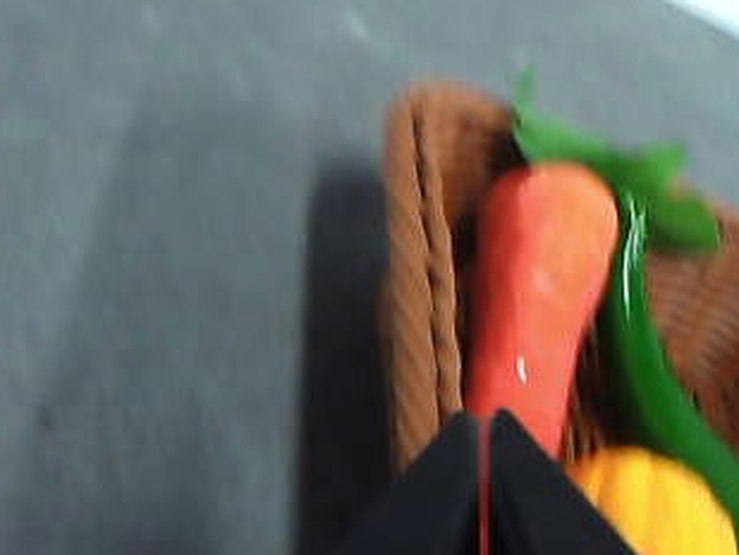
Judging by eye, the carrot toy at (539, 285) is 29.3 cm from the camera.
As the crow flies, the carrot toy at (539, 285) to the point at (84, 118) is 15.6 cm.
Relative to the camera, the point at (240, 137) is deeper than the point at (245, 273) by 5.1 cm.
The distance between the camera and the point at (570, 180) comes out to 31.1 cm.
In this image, the depth of the point at (84, 118) is roughly 35.1 cm.
